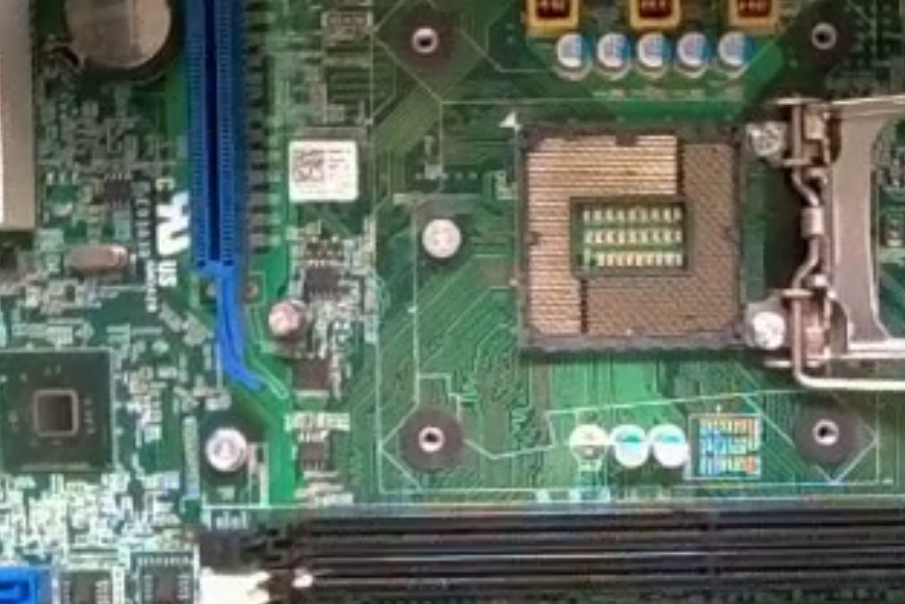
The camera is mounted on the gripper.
To tow the open CPU socket toward the nearer side edge of the picture, do you pull it left?
a: yes
b: no
-> b
On which side should I place a label so it stays clear of the open CPU socket, right or left?
a: left
b: right
-> a
